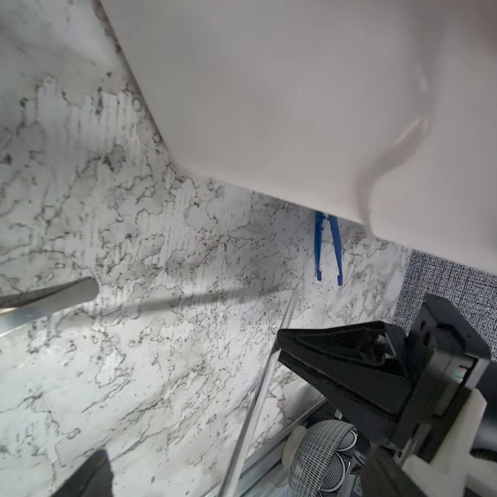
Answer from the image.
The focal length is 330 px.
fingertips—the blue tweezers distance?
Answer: The gap is 240 mm.
